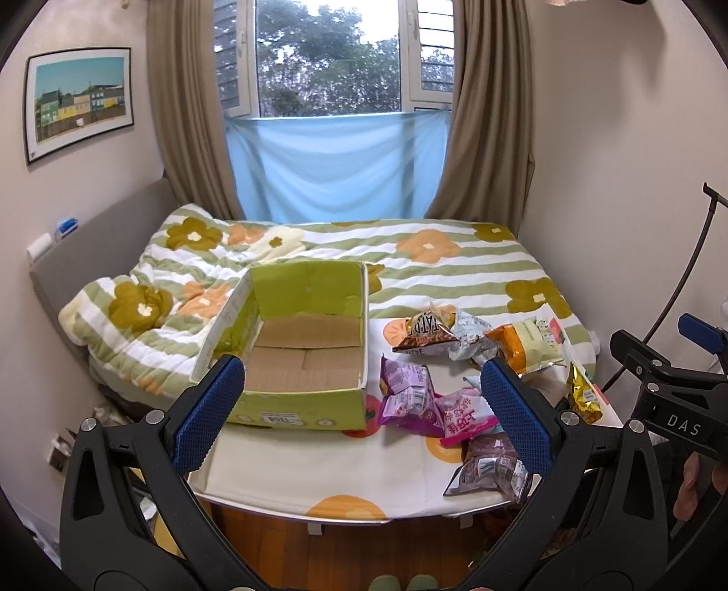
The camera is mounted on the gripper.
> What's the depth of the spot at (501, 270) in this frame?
114.5 centimeters
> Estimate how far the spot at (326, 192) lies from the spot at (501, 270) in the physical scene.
103.8 centimeters
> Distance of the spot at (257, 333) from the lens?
58.2 centimeters
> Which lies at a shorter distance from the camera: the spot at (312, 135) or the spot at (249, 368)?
the spot at (249, 368)
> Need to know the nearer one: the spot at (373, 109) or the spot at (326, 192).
the spot at (373, 109)
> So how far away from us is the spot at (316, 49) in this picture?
113.2 centimeters
